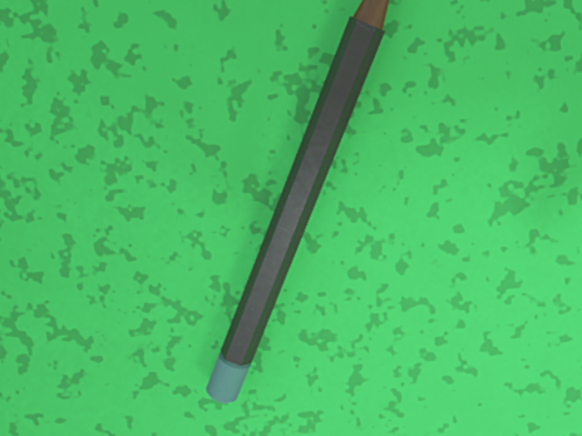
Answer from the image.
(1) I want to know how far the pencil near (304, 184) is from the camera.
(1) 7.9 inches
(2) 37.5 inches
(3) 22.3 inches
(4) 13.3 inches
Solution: (1)
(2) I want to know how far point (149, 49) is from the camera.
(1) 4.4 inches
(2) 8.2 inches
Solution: (2)
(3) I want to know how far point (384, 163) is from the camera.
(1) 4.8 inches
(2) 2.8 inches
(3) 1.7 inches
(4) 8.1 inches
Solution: (4)
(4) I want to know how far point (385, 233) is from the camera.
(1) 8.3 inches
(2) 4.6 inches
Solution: (1)
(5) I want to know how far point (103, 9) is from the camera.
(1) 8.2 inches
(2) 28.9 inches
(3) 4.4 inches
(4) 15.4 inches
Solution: (1)
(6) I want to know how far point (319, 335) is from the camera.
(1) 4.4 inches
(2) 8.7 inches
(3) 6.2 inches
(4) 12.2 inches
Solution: (2)
